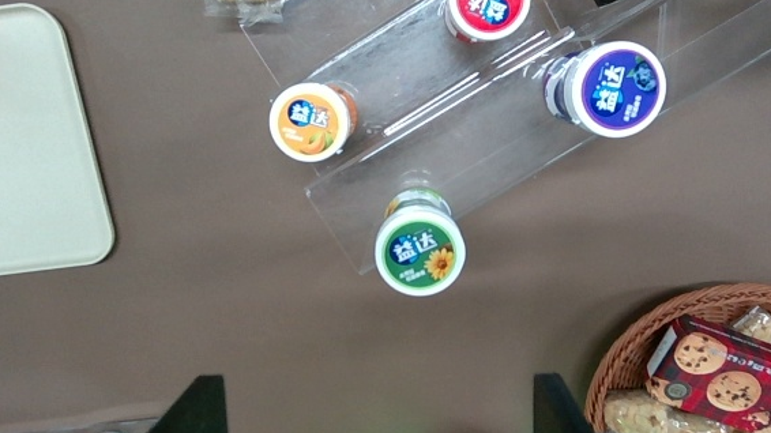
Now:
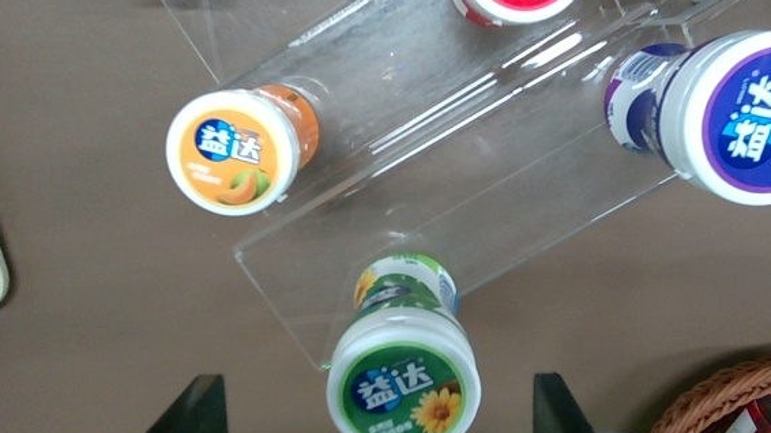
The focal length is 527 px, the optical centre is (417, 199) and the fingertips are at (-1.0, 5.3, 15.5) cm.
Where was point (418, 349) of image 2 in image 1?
[428, 223]
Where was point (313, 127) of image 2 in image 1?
[354, 112]
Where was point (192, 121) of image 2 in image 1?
[286, 101]
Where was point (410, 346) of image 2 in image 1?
[424, 222]
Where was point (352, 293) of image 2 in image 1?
[382, 215]
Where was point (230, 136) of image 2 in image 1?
[310, 110]
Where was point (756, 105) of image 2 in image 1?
[609, 81]
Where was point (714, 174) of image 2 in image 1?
[590, 120]
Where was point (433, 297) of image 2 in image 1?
[436, 206]
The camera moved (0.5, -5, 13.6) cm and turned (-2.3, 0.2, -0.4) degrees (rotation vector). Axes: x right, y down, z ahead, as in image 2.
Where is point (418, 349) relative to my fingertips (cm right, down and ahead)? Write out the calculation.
Same point in image 1: (428, 223)
Lens distortion: small
Without the rotation = (428, 223) rotated by (2.3, -0.2, 0.4) degrees = (426, 202)
Shift in y = 202 - 349 = -147 px
Pixels from centre = 202 - 199 = 3 px
Depth = (focal length * move down - pixels from centre * move ahead) / shift = (527 * (-5) - 3 * 13.6) / (-147) = (-2635 - 40.8) / (-147) = -2675.8 / (-147) = 18.2 cm
Right of the camera = (x - centre x) * depth / focal length = (418 - 417) * 18.2 / 527 = 0.0 cm
Down from the camera = (y - centre y) * depth / focal length = (349 - 199) * 18.2 / 527 = 5.2 cm
Offset = (right, down, depth) - fingertips = (0.0, 5.2, 18.2) - (-1.0, 5.3, 15.5) = (1.0, -0.1, 2.7) cm
Between the fingers? no
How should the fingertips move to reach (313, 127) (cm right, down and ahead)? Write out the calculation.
Same point in image 1: (354, 112)
Lens distortion: small
Without the rotation = (354, 112) rotated by (2.3, -0.2, 0.4) degrees = (352, 90)
Shift in x = 352 - 313 = 39 px
Pixels from centre = 352 - 417 = -65 px
Depth = (focal length * move right - pixels from centre * move ahead) / shift = (527 * 0.5 - (-65) * 13.6) / 39 = (263.5 - (-884)) / 39 = 1147.5 / 39 = 29.4 cm
Right of the camera = (x - centre x) * depth / focal length = (313 - 417) * 29.4 / 527 = -5.8 cm
Down from the camera = (y - centre y) * depth / focal length = (127 - 199) * 29.4 / 527 = -4.0 cm
Offset = (right, down, depth) - fingertips = (-5.8, -4.0, 29.4) - (-1.0, 5.3, 15.5) = (-4.8, -9.3, 13.9) cm
Between the fingers? no
